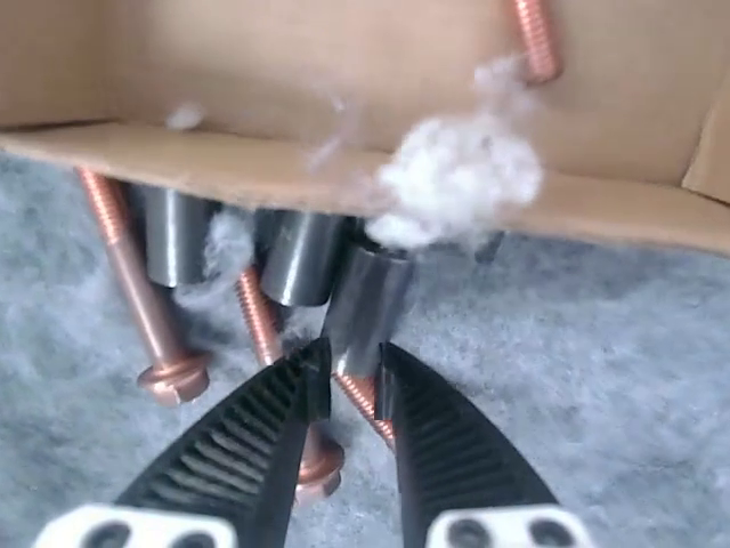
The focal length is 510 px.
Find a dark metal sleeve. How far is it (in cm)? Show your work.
Position in the image: (368, 296)
Opposite edges: (332, 298), (397, 320)
Apparent size = sqrt((397 - 332)^2 + (320 - 298)^2) = 69 px
Real size: about 1.9 cm
Depth = focal length * real size / apparent size = 510 * 1.9 / 69 = 14.0 cm
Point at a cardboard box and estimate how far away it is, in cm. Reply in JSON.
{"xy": [630, 130], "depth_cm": 12.4}
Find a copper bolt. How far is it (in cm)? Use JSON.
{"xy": [176, 379], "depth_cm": 14.6}
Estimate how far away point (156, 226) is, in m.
0.130
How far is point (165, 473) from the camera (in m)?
0.086
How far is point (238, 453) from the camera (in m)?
0.094
